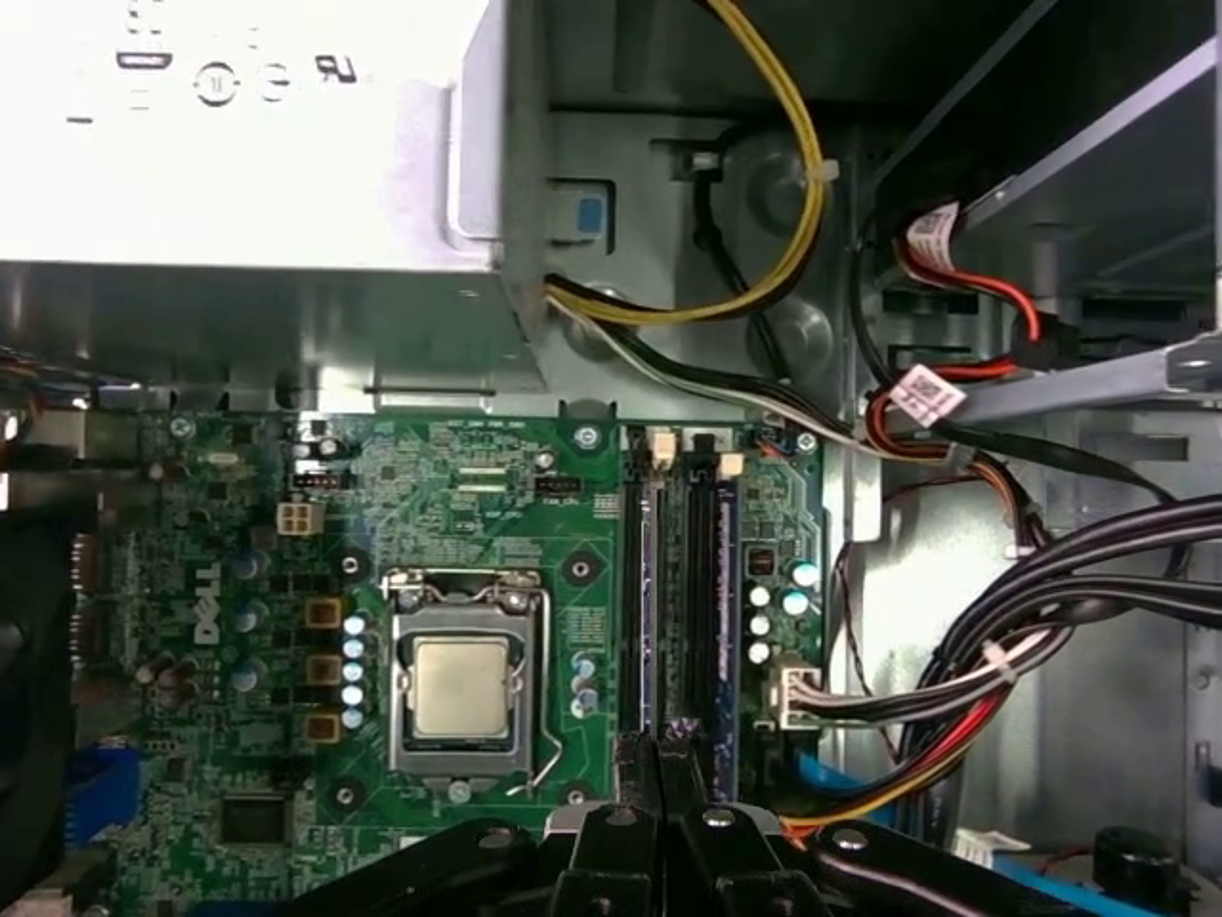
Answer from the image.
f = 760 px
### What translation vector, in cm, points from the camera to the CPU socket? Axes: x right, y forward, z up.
(-4.4, 24.1, -6.4)

